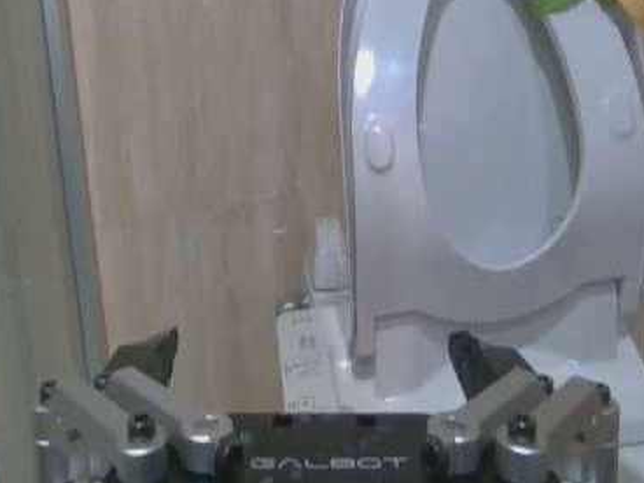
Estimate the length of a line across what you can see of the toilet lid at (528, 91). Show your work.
Physical size ≈ 37.1 cm
Edges: (341, 103), (643, 85)
Size in pixels = √((643 − 341)² + (103 − 85)²) = 303 px
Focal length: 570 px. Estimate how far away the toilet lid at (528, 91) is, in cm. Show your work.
Distance = focal length × physical size ÷ size in pixels = 570 × 37.1 ÷ 303 = 69.8 cm
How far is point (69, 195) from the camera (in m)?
0.96
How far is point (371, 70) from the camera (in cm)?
68.5
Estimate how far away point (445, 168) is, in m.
0.74
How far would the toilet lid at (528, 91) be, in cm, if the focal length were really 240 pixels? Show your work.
Distance = focal length × physical size ÷ size in pixels = 240 × 37.1 ÷ 303 = 29.4 cm
